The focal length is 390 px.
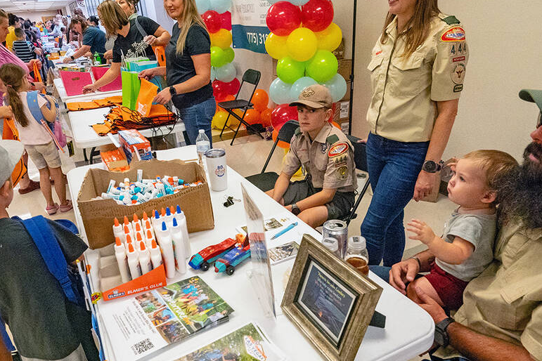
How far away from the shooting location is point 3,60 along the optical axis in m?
3.30

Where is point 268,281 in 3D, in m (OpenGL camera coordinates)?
(-0.01, -0.26, -0.98)

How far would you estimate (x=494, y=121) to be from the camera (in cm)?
306

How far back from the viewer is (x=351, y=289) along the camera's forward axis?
873mm

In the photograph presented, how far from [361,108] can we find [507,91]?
1.66 meters

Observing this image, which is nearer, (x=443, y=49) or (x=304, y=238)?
(x=304, y=238)

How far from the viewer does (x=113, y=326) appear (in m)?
1.05

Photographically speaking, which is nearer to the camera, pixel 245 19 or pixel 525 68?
pixel 525 68

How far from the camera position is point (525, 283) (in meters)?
1.05

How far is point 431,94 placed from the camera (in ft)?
6.04

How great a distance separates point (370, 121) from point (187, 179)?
100 cm

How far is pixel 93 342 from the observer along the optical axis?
1.38 meters

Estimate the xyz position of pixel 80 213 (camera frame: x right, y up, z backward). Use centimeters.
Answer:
(-64, -11, -129)

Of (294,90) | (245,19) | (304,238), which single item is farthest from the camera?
(245,19)

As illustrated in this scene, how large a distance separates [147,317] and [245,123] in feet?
15.4

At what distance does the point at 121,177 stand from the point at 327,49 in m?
3.01

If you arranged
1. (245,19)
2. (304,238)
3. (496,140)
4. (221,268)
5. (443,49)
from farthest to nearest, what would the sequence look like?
1. (245,19)
2. (496,140)
3. (443,49)
4. (221,268)
5. (304,238)

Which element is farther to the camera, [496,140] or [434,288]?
[496,140]

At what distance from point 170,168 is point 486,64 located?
98.6 inches

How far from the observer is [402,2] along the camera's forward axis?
1821 millimetres

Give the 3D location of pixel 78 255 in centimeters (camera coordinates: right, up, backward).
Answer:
(-63, -25, -125)

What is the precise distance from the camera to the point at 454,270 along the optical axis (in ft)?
4.47

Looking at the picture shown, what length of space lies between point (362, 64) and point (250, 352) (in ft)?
12.8
